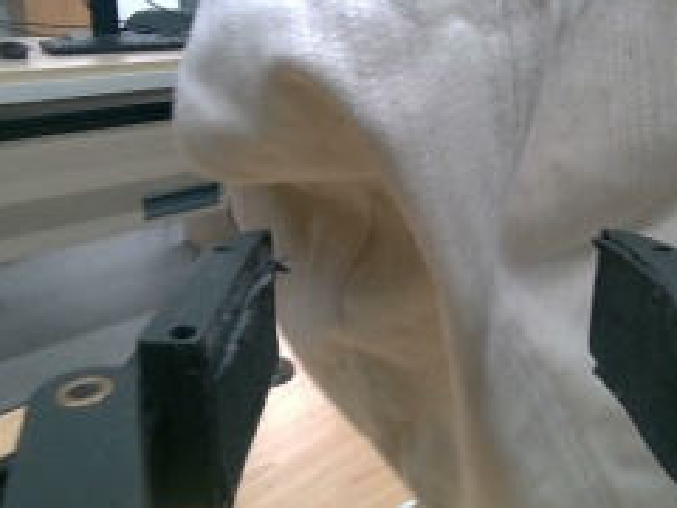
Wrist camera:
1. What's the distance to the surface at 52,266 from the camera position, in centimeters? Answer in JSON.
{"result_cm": 211}
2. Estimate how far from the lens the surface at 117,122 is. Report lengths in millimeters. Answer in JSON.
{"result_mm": 1201}
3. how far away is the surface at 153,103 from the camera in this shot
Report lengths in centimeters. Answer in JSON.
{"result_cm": 124}
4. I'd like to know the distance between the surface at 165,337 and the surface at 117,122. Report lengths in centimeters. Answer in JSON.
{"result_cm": 123}
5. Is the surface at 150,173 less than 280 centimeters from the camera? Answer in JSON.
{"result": true}
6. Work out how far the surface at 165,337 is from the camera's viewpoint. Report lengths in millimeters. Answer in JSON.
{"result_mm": 73}
